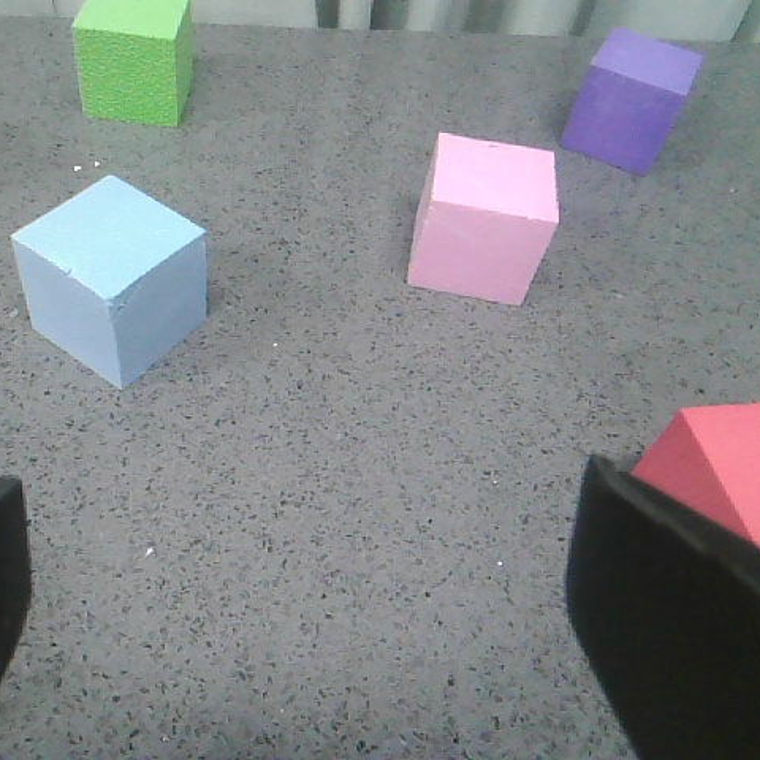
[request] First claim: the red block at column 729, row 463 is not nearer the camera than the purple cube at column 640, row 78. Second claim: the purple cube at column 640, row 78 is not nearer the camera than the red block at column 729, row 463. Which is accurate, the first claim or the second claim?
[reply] the second claim
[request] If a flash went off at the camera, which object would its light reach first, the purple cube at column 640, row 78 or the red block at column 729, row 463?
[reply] the red block
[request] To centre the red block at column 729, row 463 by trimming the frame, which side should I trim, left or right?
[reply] left
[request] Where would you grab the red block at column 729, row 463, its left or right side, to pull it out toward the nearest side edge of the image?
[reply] right
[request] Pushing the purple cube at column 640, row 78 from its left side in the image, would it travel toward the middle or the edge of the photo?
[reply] the edge
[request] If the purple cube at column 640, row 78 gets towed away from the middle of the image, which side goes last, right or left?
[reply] left
